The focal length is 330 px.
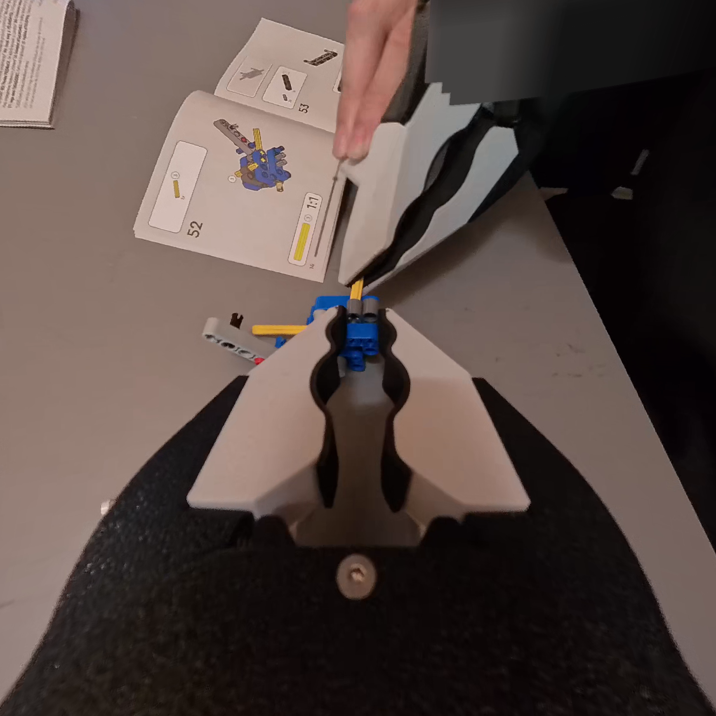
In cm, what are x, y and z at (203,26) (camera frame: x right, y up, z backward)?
(-12.7, 27.3, -26.4)

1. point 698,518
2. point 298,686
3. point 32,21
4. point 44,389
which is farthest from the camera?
point 32,21

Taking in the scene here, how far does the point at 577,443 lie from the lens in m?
0.183

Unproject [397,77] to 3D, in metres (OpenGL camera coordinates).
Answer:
(0.016, 0.118, -0.135)

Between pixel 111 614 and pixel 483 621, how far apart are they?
0.053m

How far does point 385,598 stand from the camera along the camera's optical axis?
49mm

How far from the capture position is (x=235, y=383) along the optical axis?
0.094m

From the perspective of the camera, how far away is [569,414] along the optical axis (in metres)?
0.189

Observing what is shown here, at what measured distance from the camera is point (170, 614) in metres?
0.047

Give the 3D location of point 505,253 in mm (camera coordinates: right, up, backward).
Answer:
(103, 74, -230)

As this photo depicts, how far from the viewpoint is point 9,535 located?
0.123 metres

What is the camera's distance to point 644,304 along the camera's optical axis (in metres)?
0.209

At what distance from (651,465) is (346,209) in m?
0.235

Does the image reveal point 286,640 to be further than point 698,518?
No

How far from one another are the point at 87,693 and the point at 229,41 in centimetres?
38.1

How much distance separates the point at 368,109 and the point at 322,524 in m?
0.182

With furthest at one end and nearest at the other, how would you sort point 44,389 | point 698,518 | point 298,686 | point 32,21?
1. point 32,21
2. point 698,518
3. point 44,389
4. point 298,686

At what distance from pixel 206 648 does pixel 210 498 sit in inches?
0.99

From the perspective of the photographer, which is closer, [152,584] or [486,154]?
[152,584]

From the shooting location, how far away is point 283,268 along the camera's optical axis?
0.620ft

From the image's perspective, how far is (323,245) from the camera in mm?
195

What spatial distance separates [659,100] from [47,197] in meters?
0.403

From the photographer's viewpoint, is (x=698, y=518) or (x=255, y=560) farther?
(x=698, y=518)
